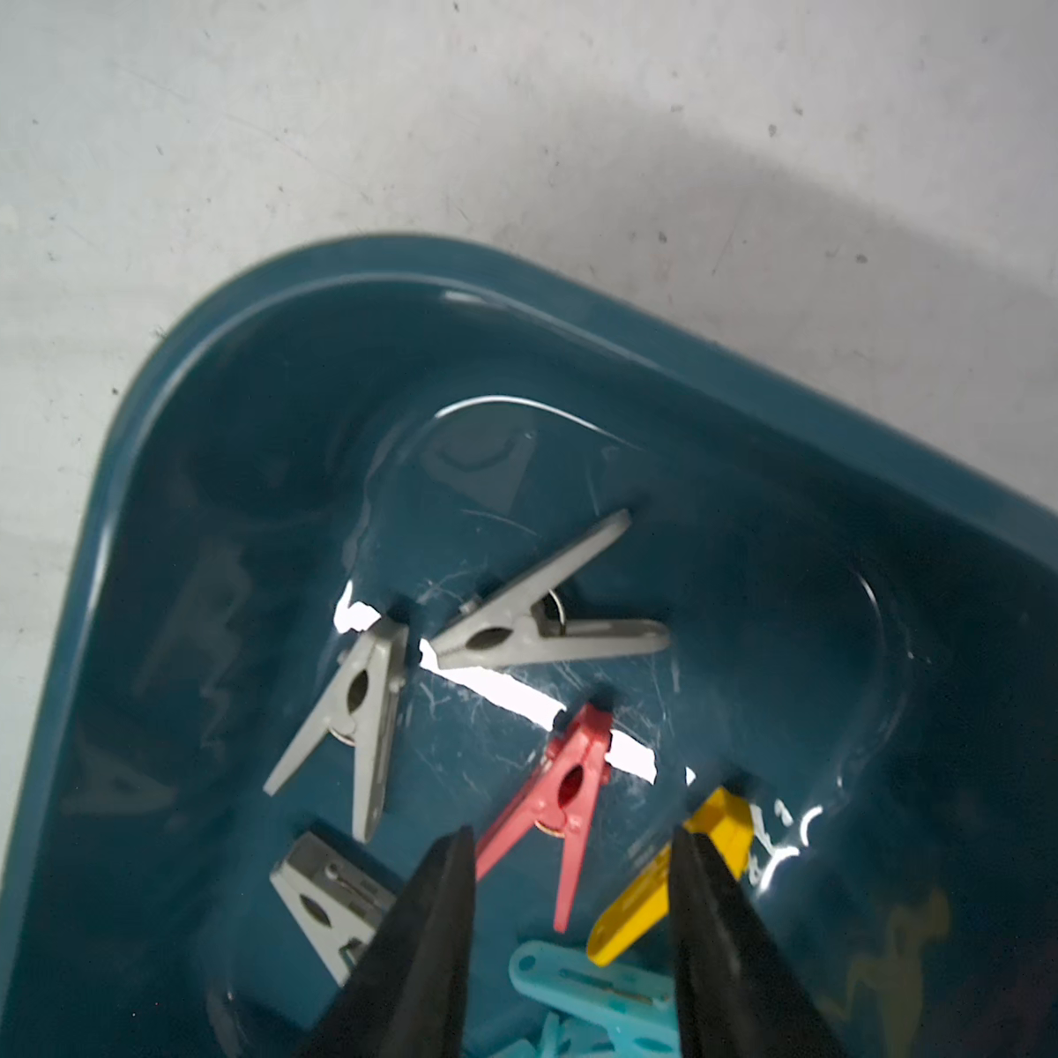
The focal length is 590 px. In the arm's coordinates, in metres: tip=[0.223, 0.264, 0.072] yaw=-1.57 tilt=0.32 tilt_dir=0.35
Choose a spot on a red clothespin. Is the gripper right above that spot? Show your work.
Red clothespin: at (555, 802)
Spot straight below the gripper: (603, 712)
Error right in the picture: about -0.012 m
Error up in the picture: about -0.020 m
Picture right, in the arm's axes = (cos(yaw), sin(yaw)) = (cos(-1.57), sin(-1.57)) = (0.001, -1.000)
Picture up, in the arm's axes = (-sin(yaw), cos(yaw)) = (1.000, 0.001)
Move = error right * picture right + error up * picture up = -0.012 * (0.001, -1.000) + (-0.020) * (1.000, 0.001) = (-0.020, 0.012) m
Target = tip + move = (0.223, 0.264) + (-0.020, 0.012) = (0.203, 0.276) m
Length of the move = sqrt((-0.020)^2 + 0.012^2) = 0.023 m
Lined up (within 0.02 m)? 0.023 >= 0.02, so no
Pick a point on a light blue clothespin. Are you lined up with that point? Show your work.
Light blue clothespin: at (614, 997)
Spot straight below the gripper: (603, 712)
Error right in the picture: about 0.004 m
Error up in the picture: about -0.073 m
Picture right, in the arm's axes = (cos(yaw), sin(yaw)) = (cos(-1.57), sin(-1.57)) = (0.001, -1.000)
Picture up, in the arm's axes = (-sin(yaw), cos(yaw)) = (1.000, 0.001)
Move = error right * picture right + error up * picture up = 0.004 * (0.001, -1.000) + (-0.073) * (1.000, 0.001) = (-0.073, -0.004) m
Target = tip + move = (0.223, 0.264) + (-0.073, -0.004) = (0.150, 0.260) m
Length of the move = sqrt((-0.073)^2 + (-0.004)^2) = 0.073 m
Lined up (within 0.02 m)? 0.073 >= 0.02, so no
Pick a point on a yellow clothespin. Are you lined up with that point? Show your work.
Yellow clothespin: at (649, 901)
Spot straight below the gripper: (603, 712)
Error right in the picture: about 0.012 m
Error up in the picture: about -0.046 m
Picture right, in the arm's axes = (cos(yaw), sin(yaw)) = (cos(-1.57), sin(-1.57)) = (0.001, -1.000)
Picture up, in the arm's axes = (-sin(yaw), cos(yaw)) = (1.000, 0.001)
Move = error right * picture right + error up * picture up = 0.012 * (0.001, -1.000) + (-0.046) * (1.000, 0.001) = (-0.046, -0.012) m
Target = tip + move = (0.223, 0.264) + (-0.046, -0.012) = (0.177, 0.252) m
Length of the move = sqrt((-0.046)^2 + (-0.012)^2) = 0.048 m
Lined up (within 0.02 m)? 0.048 >= 0.02, so no
